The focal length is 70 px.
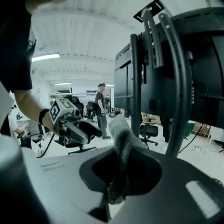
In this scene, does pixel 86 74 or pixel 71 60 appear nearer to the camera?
pixel 71 60

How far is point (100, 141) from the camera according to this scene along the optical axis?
1.820m

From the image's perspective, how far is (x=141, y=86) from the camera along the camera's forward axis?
0.365 metres

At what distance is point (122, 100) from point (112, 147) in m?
0.537

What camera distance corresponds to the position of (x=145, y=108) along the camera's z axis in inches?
13.93

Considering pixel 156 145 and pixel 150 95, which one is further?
pixel 156 145

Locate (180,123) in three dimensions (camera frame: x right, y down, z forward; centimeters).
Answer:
(20.9, 3.7, 13.7)

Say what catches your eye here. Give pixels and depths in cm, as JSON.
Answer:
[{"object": "grey cloth", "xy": [122, 136], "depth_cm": 8.6}, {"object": "pole", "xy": [136, 88], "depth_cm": 29.2}]

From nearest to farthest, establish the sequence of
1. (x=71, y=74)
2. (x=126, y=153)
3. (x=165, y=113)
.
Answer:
(x=126, y=153) < (x=165, y=113) < (x=71, y=74)

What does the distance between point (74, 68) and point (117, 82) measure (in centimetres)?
372.7

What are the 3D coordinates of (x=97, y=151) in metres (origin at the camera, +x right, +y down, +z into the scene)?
(-0.021, 0.052, 0.081)

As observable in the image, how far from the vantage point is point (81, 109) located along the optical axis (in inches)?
55.93

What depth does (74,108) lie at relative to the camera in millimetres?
253

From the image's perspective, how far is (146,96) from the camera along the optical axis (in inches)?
13.50

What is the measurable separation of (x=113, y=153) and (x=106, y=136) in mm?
2153

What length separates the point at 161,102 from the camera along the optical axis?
0.862 ft

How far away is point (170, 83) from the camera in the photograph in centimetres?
20.8

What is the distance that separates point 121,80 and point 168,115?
0.541 meters
